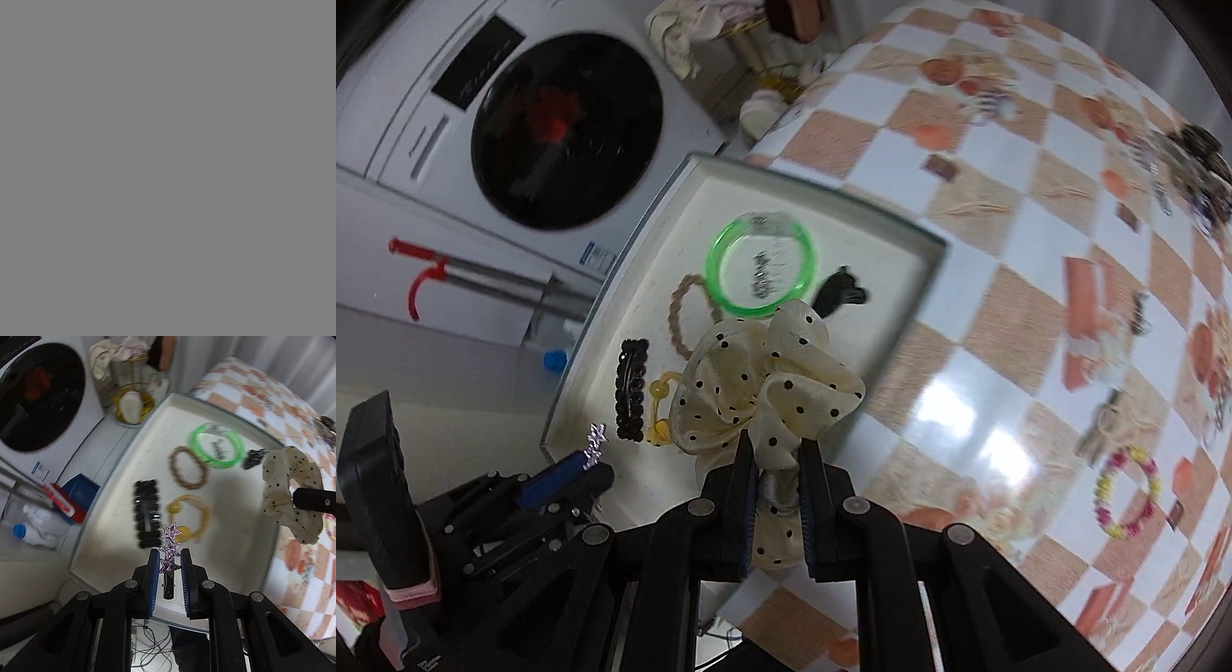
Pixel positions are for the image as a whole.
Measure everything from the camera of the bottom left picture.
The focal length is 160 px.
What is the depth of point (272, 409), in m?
0.274
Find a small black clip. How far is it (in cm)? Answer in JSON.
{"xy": [254, 457], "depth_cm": 20.2}
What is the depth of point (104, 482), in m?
0.160
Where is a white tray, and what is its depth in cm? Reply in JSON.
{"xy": [106, 543], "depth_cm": 17.7}
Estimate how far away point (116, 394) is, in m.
0.936
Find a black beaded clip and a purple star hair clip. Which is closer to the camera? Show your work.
Black beaded clip: pixel (147, 512), depth ≈ 17.9 cm
Purple star hair clip: pixel (170, 543), depth ≈ 12.3 cm
Compare the depths: 12.3 < 17.9
Closer to the camera: purple star hair clip
